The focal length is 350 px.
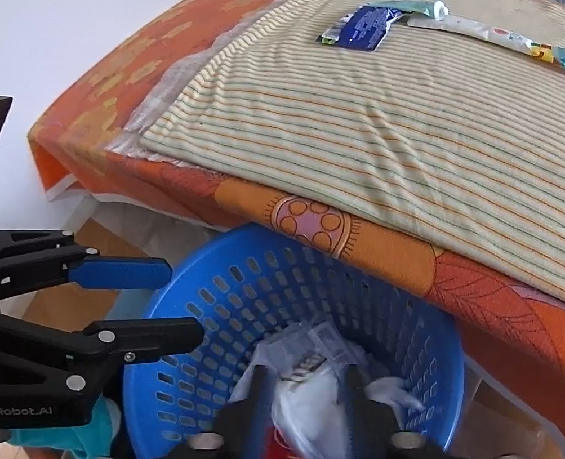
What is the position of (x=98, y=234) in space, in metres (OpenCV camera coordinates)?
(-0.464, -0.003, 0.790)

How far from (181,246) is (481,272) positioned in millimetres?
587

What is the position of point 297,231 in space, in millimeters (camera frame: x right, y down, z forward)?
(9, 1, 209)

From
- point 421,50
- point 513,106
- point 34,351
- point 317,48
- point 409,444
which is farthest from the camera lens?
point 317,48

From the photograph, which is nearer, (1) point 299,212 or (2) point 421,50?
(1) point 299,212

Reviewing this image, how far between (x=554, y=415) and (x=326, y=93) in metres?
0.318

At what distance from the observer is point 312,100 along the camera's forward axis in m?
0.270

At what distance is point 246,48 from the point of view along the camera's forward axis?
1.207 ft

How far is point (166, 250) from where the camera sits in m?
0.674

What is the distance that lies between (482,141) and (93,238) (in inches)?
33.55

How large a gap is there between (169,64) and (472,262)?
477 mm

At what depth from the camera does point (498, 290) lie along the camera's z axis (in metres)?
0.153

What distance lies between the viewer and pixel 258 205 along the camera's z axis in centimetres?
22.7

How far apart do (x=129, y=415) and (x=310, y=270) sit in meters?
0.206

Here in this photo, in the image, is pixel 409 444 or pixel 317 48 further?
pixel 317 48

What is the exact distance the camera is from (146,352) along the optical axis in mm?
129

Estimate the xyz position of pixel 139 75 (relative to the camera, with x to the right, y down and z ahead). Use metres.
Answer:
(-0.227, -0.252, 0.482)

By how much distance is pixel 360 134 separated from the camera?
0.766 ft

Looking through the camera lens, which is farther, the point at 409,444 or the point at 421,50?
the point at 421,50

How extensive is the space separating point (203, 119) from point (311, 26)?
180mm

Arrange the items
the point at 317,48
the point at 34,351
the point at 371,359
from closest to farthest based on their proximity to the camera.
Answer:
the point at 34,351, the point at 317,48, the point at 371,359

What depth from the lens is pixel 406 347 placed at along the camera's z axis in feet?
0.984

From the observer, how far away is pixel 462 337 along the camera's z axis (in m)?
0.185
